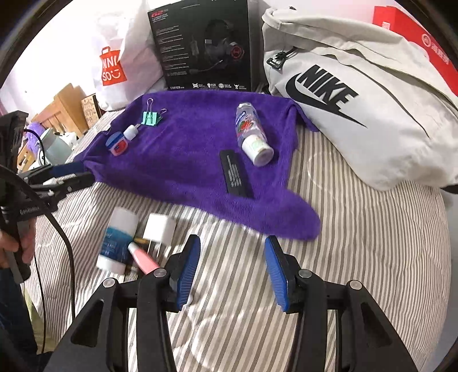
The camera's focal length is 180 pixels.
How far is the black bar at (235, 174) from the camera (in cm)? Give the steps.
Actual size ≈ 2.8 cm
Endpoints: (224, 178), (246, 171)
Size in pixels = √((246 − 224)² + (178 − 171)²) = 23 px
Distance = focal length × actual size / size in pixels = 180 × 2.8 / 23 = 21.9 cm
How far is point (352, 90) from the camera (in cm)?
14.6
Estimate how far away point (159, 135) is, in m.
0.272
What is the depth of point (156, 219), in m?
0.171
